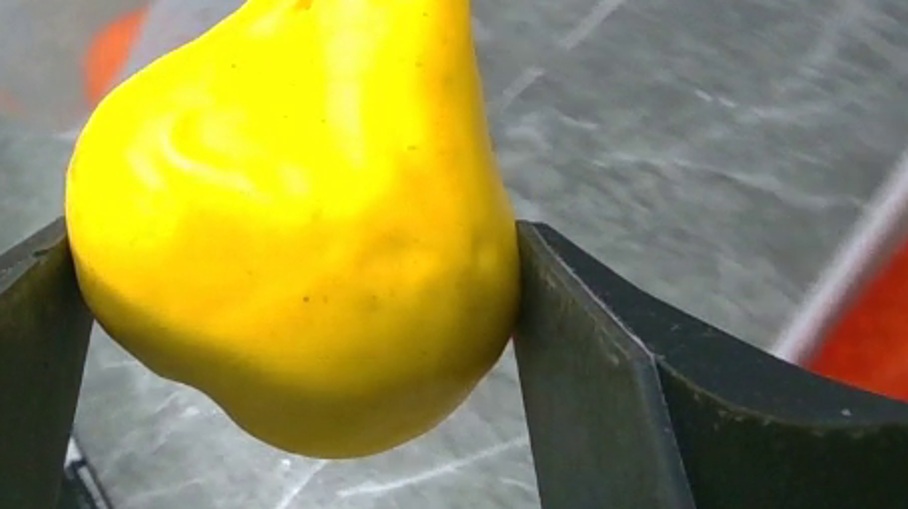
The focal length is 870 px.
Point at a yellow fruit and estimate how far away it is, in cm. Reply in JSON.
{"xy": [288, 204], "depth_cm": 11.5}
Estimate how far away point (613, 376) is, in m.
0.092
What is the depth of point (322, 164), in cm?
11.8
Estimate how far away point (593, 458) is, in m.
0.099
